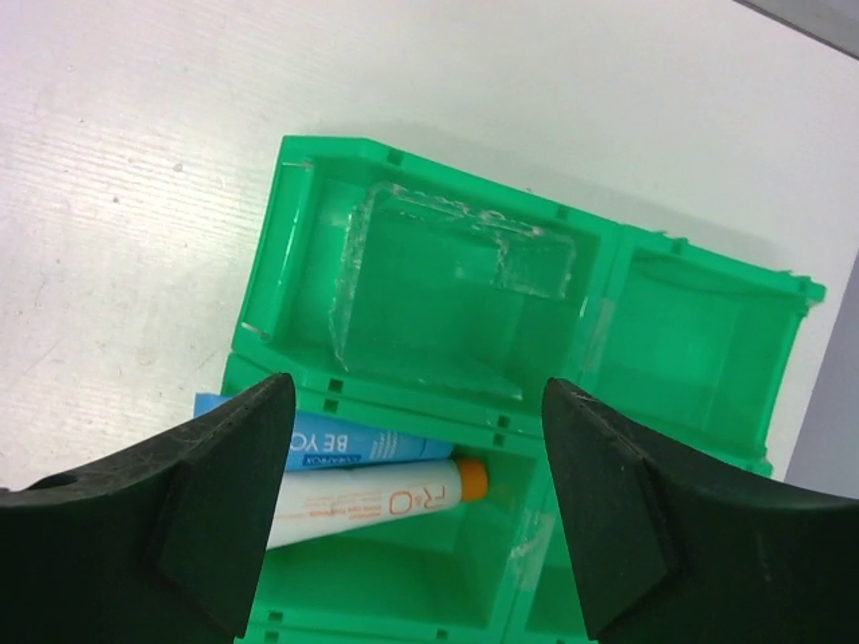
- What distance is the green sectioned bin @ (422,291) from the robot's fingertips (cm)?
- approx. 18.7 centimeters
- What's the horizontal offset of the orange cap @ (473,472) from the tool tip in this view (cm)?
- right: 3.2 centimeters
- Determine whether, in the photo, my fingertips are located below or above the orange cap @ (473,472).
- above
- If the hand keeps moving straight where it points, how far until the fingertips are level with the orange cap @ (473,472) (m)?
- approx. 0.058 meters
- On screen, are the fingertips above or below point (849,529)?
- above
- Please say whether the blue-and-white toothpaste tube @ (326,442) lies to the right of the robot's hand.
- no
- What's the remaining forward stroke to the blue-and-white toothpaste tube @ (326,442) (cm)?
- approx. 5.2 centimeters
